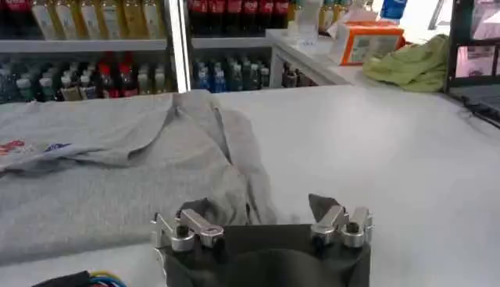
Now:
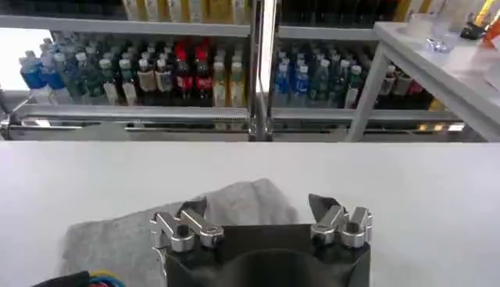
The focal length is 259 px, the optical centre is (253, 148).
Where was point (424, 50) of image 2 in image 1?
[297, 45]
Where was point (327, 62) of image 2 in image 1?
[239, 67]
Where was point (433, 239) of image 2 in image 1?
[257, 129]
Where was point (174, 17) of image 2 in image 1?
[93, 35]
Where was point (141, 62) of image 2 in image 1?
[63, 79]
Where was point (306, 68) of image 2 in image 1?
[222, 73]
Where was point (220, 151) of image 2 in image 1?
[122, 104]
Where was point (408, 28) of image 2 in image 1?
[288, 31]
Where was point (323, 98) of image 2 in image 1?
hidden
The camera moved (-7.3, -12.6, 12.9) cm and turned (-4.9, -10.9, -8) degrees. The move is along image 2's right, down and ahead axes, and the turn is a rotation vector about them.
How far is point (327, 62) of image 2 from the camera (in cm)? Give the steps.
Match in image 1: (239, 67)
Lens distortion: small
Corrected for the turn = (239, 67) rotated by (4.9, 10.9, 8) degrees = (302, 43)
Disparity in x = 302 − 327 = -25 px
Pixels from centre = 302 − 253 = 49 px
Depth = (focal length × move right − pixels from centre × move ahead) ÷ disparity = (259 × (-7.3) − 49 × 12.9) ÷ (-25) = (-1890.7 − 632.1) ÷ (-25) = -2522.8 ÷ (-25) = 100.9 cm
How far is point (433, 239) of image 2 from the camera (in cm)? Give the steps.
Match in image 1: (257, 129)
Lens distortion: small
Corrected for the turn = (257, 129) rotated by (4.9, 10.9, 8) degrees = (312, 110)
Disparity in y = 110 − 239 = -129 px
Pixels from centre = 110 − 148 = -38 px
Depth = (focal length × move down − pixels from centre × move ahead) ÷ disparity = (259 × (-12.6) − (-38) × 12.9) ÷ (-129) = (-3263.4 − (-490.2)) ÷ (-129) = -2773.2 ÷ (-129) = 21.5 cm
